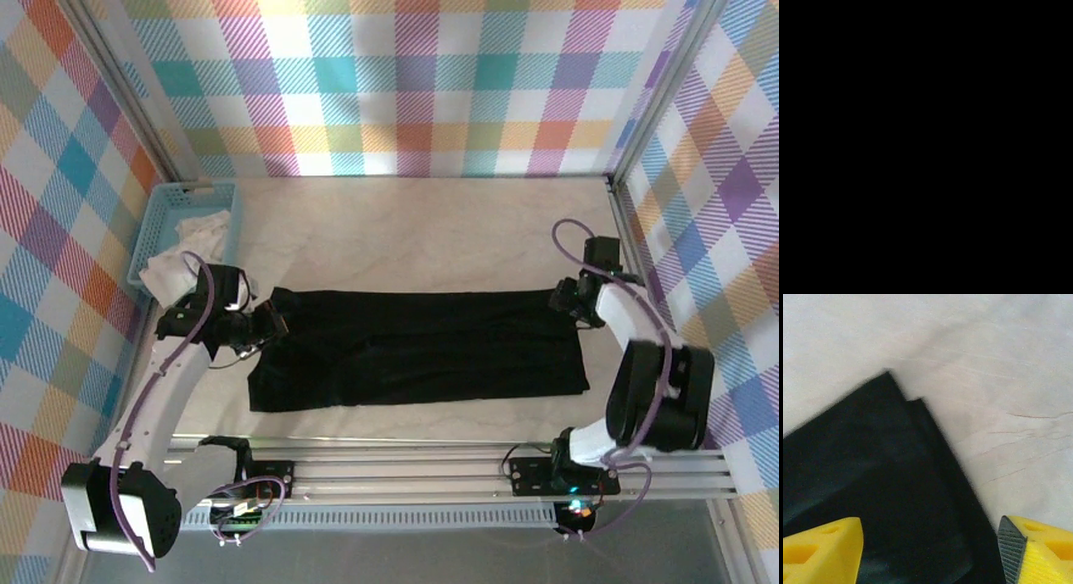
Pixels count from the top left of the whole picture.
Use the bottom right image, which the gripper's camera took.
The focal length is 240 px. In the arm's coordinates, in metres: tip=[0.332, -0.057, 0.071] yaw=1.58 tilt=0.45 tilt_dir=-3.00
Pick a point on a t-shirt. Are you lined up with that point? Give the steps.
T-shirt: at (857, 475)
Spot straight below the gripper: (936, 493)
Offset right in the image ≈ -0.052 m
Offset up in the image ≈ 0.010 m
Image right, in the arm's axes = (cos(yaw), sin(yaw)) = (cos(1.58), sin(1.58)) = (-0.009, 1.000)
Image up, in the arm's axes = (-sin(yaw), cos(yaw)) = (-1.000, -0.009)
Move = offset right × image right + offset up × image up = -0.052 × (-0.009, 1.000) + 0.010 × (-1.000, -0.009) = (-0.010, -0.052) m
New position = tip + move = (0.332, -0.057) + (-0.010, -0.052) = (0.322, -0.109) m
Length of the move = √((-0.010)² + (-0.052)²) = 0.053 m
Lined up (within 0.02 m)? 0.053 ≥ 0.02, so no
